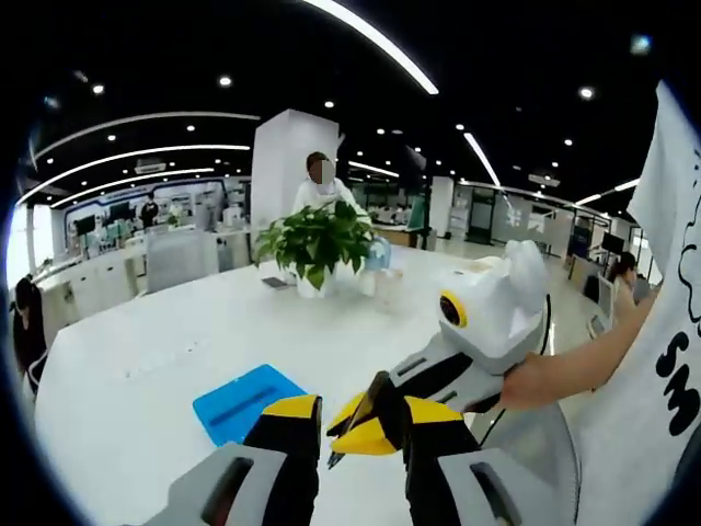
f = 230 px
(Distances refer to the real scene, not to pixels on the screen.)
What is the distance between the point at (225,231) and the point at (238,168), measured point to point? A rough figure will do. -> 3.6m
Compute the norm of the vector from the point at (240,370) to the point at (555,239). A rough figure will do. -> 7.2m
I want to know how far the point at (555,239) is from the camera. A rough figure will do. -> 4.7m
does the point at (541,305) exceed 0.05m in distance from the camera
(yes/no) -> yes
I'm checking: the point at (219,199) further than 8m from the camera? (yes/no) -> no
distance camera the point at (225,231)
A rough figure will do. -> 2.5m
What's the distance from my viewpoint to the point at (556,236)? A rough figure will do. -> 4.6m
